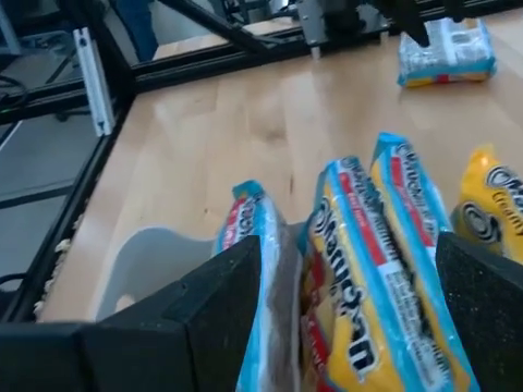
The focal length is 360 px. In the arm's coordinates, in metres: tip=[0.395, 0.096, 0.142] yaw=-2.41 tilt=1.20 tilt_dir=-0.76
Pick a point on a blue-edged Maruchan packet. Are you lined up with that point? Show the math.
Blue-edged Maruchan packet: pixel (268, 374)
Spot straight below the gripper: (365, 329)
Offset right in the picture ≈ -0.041 m
Offset up in the picture ≈ -0.011 m
Picture right, in the arm's axes = (cos(yaw), sin(yaw)) = (cos(-2.41), sin(-2.41)) = (-0.744, -0.668)
Picture up, in the arm's axes = (-sin(yaw), cos(yaw)) = (0.668, -0.744)
Move = offset right · picture right + offset up · picture up = -0.041 · (-0.744, -0.668) + (-0.011) · (0.668, -0.744) = (0.023, 0.036) m
Goal = tip + move = (0.395, 0.096) + (0.023, 0.036) = (0.418, 0.132) m
Distance to move = √(0.023² + 0.036²) = 0.043 m
Lined up (within 0.02 m)? 0.043 ≥ 0.02, so no
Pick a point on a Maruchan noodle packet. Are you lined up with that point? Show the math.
Maruchan noodle packet: pixel (503, 217)
Spot straight below the gripper: (365, 329)
Offset right in the picture ≈ 0.068 m
Offset up in the picture ≈ 0.043 m
Picture right, in the arm's axes = (cos(yaw), sin(yaw)) = (cos(-2.41), sin(-2.41)) = (-0.744, -0.668)
Picture up, in the arm's axes = (-sin(yaw), cos(yaw)) = (0.668, -0.744)
Move = offset right · picture right + offset up · picture up = 0.068 · (-0.744, -0.668) + 0.043 · (0.668, -0.744) = (-0.022, -0.077) m
Goal = tip + move = (0.395, 0.096) + (-0.022, -0.077) = (0.373, 0.019) m
Distance to move = √((-0.022)² + (-0.077)²) = 0.080 m
Lined up (within 0.02 m)? 0.080 ≥ 0.02, so no
